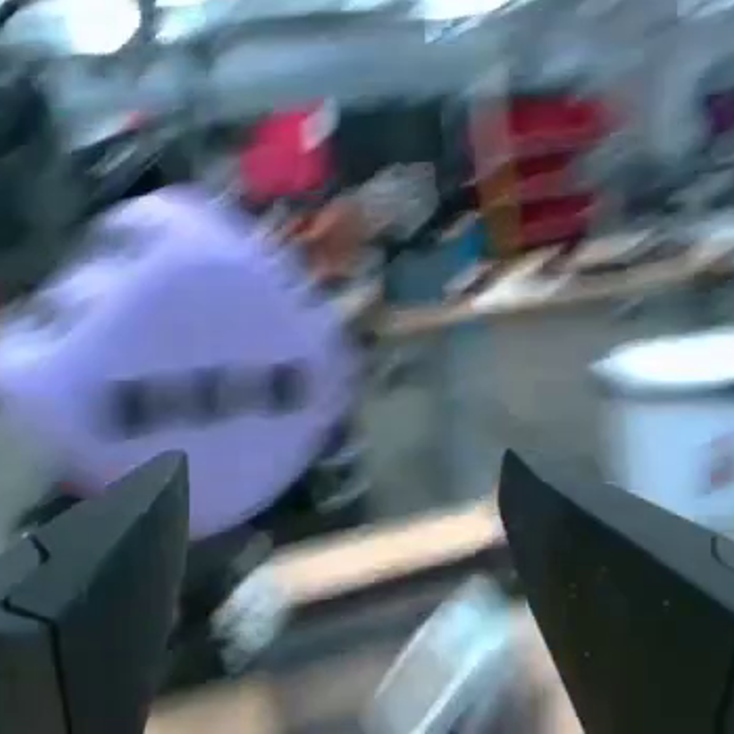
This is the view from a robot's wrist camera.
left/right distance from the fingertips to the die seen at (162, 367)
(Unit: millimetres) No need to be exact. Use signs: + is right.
-40
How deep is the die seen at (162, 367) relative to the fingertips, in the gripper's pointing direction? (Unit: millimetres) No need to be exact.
71
